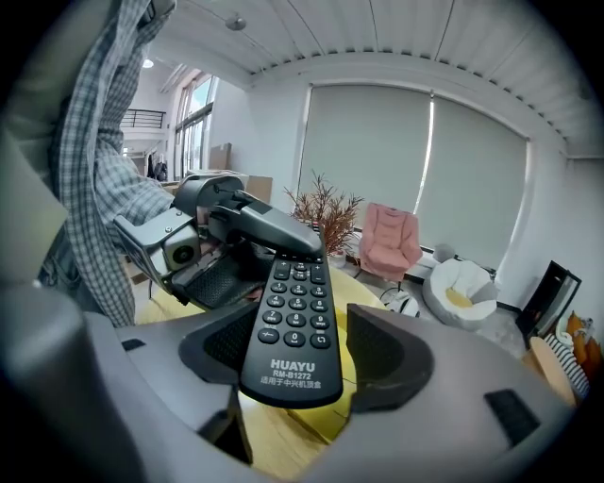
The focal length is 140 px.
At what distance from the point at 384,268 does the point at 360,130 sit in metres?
1.800

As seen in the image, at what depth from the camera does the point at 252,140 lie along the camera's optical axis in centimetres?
215.2

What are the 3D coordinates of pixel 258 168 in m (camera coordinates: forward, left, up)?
(2.255, 0.758, 1.177)

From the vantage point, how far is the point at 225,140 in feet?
7.934

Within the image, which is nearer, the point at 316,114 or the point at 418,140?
the point at 418,140

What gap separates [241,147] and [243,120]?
542mm

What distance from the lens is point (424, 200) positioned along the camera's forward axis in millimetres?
1486

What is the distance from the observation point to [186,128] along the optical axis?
11.246ft

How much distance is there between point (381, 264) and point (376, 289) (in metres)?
0.330

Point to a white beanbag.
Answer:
[458,292]

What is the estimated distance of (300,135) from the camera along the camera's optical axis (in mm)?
1897

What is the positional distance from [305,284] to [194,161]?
557.2 cm

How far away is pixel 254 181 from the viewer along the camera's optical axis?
2326 mm

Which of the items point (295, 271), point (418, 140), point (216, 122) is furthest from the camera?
point (216, 122)

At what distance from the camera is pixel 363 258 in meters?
1.396

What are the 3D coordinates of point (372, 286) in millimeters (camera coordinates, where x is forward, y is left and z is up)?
(1434, -767, -542)

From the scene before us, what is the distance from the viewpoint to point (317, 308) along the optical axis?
0.290 ft

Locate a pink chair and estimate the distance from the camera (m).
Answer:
(389, 240), 1.541 m

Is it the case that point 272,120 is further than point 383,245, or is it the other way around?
point 272,120
